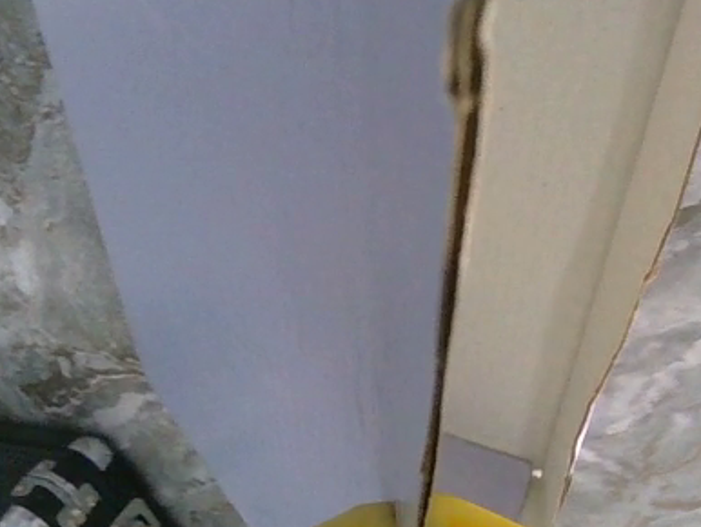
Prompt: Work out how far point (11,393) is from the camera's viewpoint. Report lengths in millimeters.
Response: Approximately 408 mm

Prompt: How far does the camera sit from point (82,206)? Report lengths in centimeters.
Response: Approximately 26.5 cm

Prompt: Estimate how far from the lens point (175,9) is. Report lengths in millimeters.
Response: Approximately 187 mm

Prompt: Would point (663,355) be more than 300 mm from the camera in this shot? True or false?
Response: False

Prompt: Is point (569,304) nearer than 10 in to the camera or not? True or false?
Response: True

